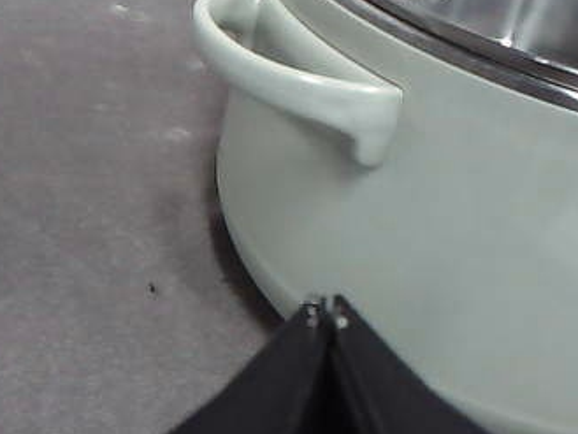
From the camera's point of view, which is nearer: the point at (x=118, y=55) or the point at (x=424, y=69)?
the point at (x=424, y=69)
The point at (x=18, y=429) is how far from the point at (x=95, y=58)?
9.9 inches
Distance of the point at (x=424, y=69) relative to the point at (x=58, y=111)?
9.7 inches
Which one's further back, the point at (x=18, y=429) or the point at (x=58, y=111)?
the point at (x=58, y=111)
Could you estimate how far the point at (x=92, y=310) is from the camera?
11.7 inches
